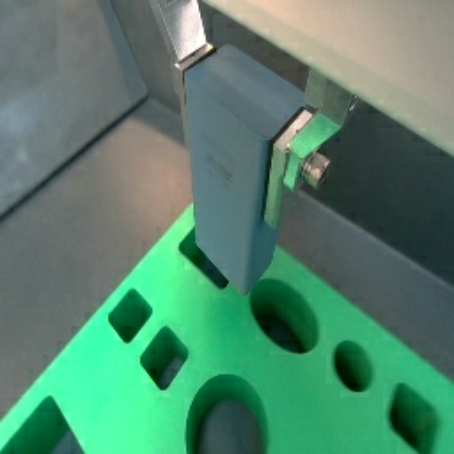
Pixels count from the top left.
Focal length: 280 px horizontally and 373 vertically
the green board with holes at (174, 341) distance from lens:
0.215 m
